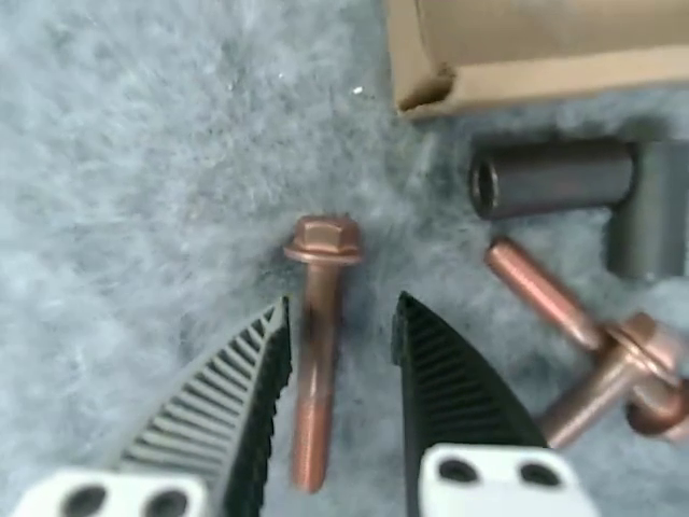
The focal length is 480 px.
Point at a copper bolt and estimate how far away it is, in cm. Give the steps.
Pixel: (317, 365)
Endpoints: (322, 215), (322, 480)
Size in the image = 480 - 215 = 265 px
Physical size ≈ 7.2 cm
Distance = focal length * physical size / size in the image = 480 * 7.2 / 265 = 13.0 cm
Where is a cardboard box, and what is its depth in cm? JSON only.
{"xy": [517, 77], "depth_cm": 9.0}
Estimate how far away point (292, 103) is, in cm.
13.0
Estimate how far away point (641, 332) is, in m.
0.13
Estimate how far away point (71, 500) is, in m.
0.07
